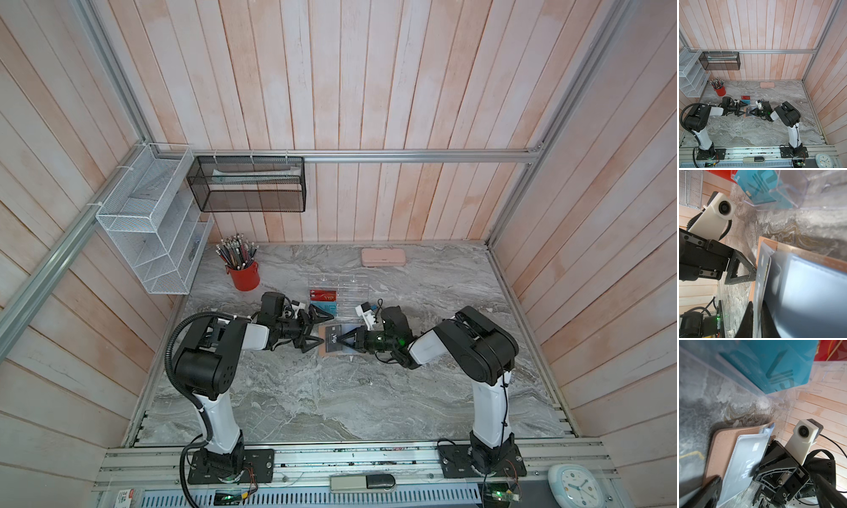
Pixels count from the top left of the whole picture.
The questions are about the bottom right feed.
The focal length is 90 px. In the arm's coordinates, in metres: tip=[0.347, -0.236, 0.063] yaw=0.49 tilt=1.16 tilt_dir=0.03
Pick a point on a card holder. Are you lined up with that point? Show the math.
Card holder: at (722, 444)
Going straight down, the gripper lands at: (736, 461)
Gap right in the image: about 0.000 m
Gap up in the image: about 0.033 m
Image right, in the arm's axes = (cos(yaw), sin(yaw)) = (cos(0.49), sin(0.49)) = (0.882, 0.471)
Image up, in the arm's axes = (-sin(yaw), cos(yaw)) = (-0.471, 0.882)
Move = gap right * image right + gap up * image up = 0.000 * (0.882, 0.471) + 0.033 * (-0.471, 0.882) = (-0.016, 0.029) m
New position = tip + move = (0.347, -0.236) + (-0.016, 0.029) = (0.331, -0.207) m
Length of the move = sqrt((-0.016)^2 + 0.029^2) = 0.033 m
Lined up (within 0.02 m)? 0.033 >= 0.02, so no
